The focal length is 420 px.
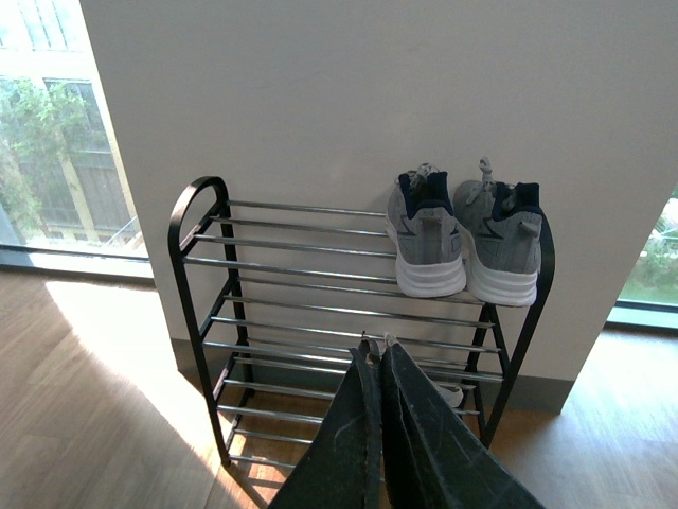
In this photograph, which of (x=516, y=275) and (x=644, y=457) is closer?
(x=516, y=275)

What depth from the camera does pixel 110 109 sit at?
2.107ft

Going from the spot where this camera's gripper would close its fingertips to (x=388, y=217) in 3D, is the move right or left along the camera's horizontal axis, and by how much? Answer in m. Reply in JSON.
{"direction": "right", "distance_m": 0.053}

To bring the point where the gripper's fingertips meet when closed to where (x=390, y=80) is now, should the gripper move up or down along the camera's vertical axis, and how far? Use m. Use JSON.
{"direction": "up", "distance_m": 0.264}

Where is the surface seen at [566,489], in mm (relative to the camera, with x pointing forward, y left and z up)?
(793, -431, -433)

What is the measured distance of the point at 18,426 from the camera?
88.1 cm

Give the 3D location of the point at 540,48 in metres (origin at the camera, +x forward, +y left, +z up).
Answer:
(0.527, -0.255, 0.267)

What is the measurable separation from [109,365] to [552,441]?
101.3 cm

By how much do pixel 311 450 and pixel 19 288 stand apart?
155.0 cm

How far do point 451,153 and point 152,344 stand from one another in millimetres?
873

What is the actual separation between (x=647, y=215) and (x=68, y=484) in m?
1.104

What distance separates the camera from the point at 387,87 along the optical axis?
572 millimetres

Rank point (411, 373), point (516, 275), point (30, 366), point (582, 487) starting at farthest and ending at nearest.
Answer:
point (30, 366) > point (582, 487) > point (516, 275) > point (411, 373)

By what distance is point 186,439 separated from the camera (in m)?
0.861

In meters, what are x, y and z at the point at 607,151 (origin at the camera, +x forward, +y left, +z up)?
(0.585, -0.375, 0.153)

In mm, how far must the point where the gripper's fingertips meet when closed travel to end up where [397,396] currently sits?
25

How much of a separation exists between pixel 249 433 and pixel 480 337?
0.492 metres

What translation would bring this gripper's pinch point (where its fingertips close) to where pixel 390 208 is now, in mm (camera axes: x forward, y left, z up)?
(417, -54, 85)

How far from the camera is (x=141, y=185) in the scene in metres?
0.711

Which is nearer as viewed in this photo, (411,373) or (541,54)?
(411,373)

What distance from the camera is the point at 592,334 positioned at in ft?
2.672

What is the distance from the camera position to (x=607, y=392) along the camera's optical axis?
958mm

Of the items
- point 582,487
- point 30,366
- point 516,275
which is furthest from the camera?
point 30,366

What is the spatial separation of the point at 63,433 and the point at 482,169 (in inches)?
37.74

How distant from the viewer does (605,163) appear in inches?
23.40

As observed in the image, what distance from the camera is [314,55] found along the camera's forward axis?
0.562 metres

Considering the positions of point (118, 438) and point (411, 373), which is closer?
point (411, 373)
